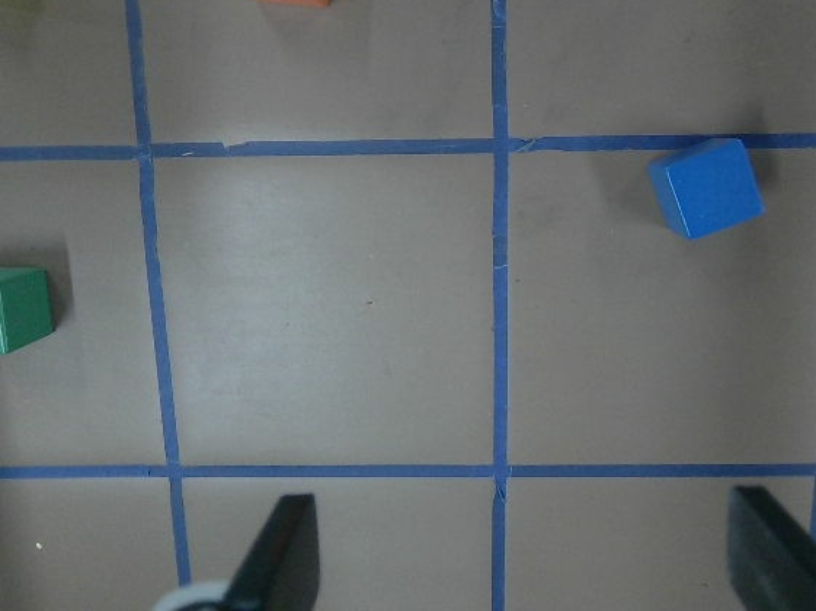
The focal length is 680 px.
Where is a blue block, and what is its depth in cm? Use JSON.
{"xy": [703, 182], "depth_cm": 40.6}
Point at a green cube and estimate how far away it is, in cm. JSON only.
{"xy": [24, 287], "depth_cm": 45.6}
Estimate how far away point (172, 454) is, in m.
0.500
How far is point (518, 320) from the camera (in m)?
0.477
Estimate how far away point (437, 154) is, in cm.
45.7
